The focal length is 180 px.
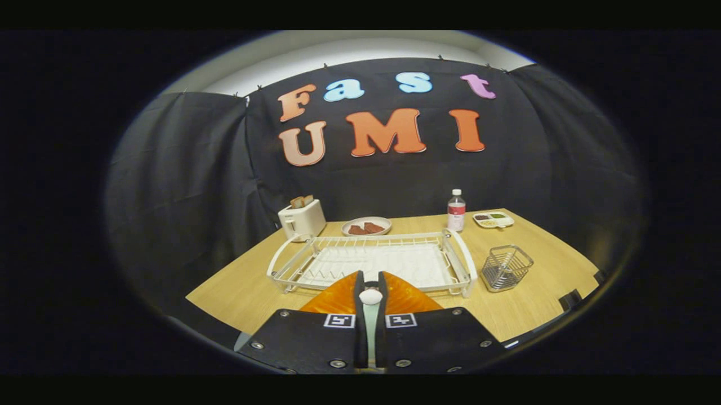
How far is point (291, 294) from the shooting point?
0.356m

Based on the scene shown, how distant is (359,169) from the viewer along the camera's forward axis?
2.791 ft

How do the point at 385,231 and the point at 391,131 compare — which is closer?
the point at 385,231

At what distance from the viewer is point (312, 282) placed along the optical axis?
1.334 ft

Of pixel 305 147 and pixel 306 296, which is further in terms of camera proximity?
pixel 305 147

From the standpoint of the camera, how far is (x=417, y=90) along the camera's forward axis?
2.218 feet

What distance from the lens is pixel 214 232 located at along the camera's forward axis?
75.1 cm

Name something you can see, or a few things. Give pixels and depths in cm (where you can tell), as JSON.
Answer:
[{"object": "white toaster", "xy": [301, 219], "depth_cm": 62.6}, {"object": "wire basket", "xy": [507, 267]}, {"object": "pale spoon", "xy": [370, 296]}, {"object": "white dish rack", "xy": [372, 261], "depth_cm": 48.8}, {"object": "clear bottle", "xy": [456, 211]}, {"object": "wooden table", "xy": [242, 287], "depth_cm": 37.2}]

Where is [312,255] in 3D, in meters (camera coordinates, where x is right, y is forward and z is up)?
(-0.162, 0.542, -0.163)

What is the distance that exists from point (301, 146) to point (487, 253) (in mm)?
970

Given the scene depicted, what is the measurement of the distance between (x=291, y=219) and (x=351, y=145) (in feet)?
1.570

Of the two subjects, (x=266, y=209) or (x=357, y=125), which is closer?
(x=357, y=125)

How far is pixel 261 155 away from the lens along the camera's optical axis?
0.906 metres

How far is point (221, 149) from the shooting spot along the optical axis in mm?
746

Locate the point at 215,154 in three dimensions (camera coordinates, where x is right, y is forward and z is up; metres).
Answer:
(-0.823, 0.719, 0.347)

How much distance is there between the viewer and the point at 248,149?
907 millimetres

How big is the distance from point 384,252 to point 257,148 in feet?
3.156

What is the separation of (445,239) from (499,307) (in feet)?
0.857
